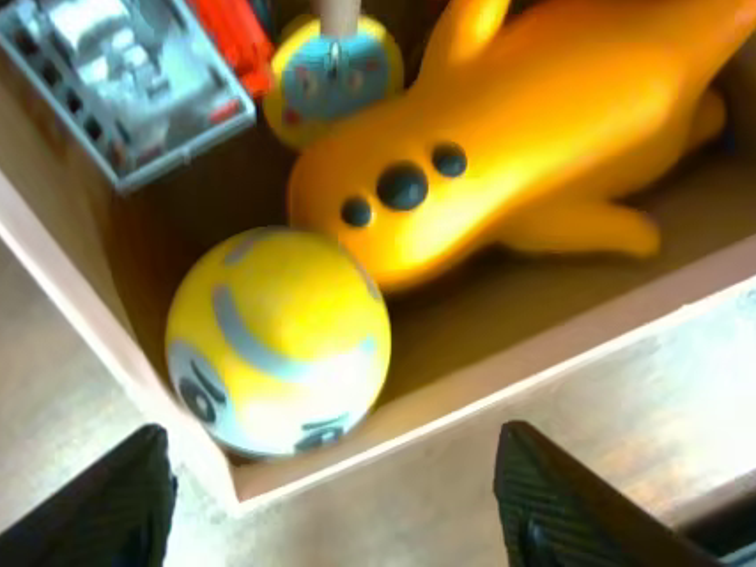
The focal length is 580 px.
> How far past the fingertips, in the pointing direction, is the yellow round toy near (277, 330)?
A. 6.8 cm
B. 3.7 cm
B
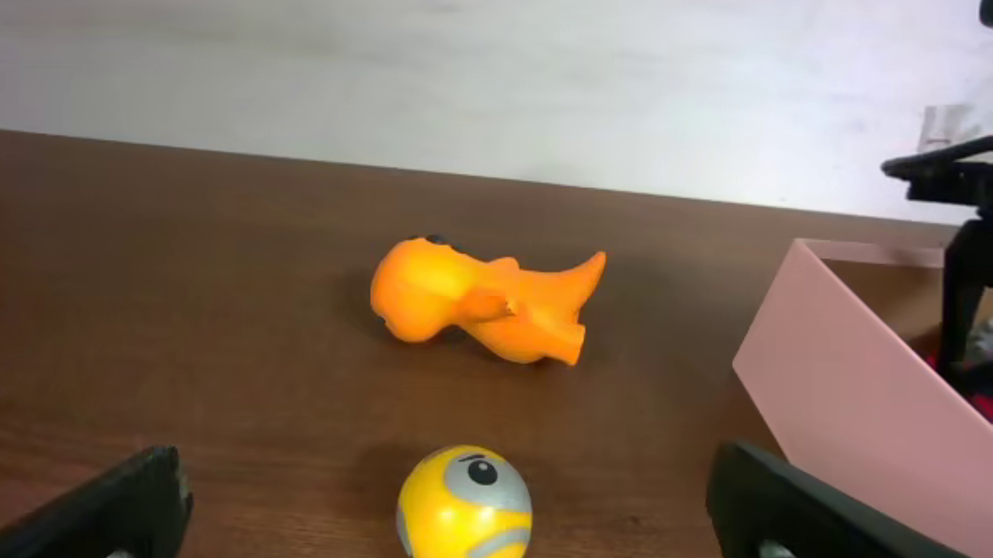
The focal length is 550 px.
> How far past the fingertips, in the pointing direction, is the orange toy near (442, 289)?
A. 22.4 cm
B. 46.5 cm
A
